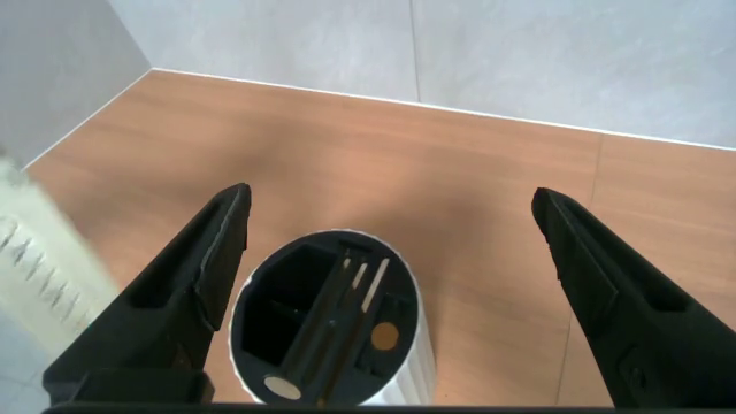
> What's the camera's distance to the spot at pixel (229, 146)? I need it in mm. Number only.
812
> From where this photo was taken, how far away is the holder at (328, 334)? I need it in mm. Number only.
278
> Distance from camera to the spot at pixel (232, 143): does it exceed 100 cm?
no
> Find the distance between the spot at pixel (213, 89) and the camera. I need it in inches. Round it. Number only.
36
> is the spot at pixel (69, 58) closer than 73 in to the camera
yes
